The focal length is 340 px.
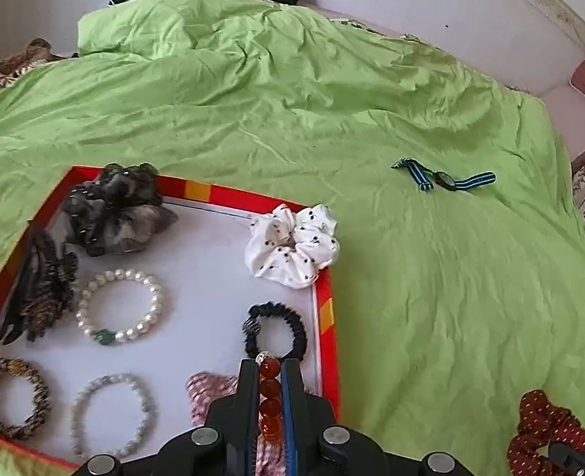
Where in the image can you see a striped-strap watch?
(443, 182)

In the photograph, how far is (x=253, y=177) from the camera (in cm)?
39.9

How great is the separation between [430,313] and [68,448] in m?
0.339

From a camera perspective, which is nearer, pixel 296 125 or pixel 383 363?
pixel 383 363

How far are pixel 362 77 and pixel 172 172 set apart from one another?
15.40 inches

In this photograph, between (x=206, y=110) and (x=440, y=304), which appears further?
(x=206, y=110)

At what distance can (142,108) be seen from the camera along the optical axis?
44.5 cm

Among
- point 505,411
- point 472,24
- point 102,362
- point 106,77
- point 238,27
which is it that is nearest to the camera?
point 102,362

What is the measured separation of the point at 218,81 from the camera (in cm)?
52.0

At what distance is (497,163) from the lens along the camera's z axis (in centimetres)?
59.2

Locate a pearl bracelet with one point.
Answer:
(120,308)

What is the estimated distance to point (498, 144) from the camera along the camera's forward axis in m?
0.605

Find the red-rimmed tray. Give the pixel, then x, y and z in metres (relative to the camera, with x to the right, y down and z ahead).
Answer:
[327,311], at (0.028, 0.057, 0.259)

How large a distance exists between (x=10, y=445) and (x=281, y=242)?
258 mm

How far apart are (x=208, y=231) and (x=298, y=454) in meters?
0.266

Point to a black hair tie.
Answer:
(274,330)

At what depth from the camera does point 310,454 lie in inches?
2.49

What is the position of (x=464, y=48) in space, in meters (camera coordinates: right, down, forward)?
(0.492, -0.554, 0.761)

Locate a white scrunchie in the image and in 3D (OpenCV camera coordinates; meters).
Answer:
[293,245], at (0.001, 0.006, 0.289)

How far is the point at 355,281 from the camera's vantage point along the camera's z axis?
32.5 centimetres

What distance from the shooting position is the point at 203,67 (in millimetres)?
499

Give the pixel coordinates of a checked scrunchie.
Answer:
[213,393]

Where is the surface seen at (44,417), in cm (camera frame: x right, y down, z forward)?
(-16.0, 11.1, 15.0)
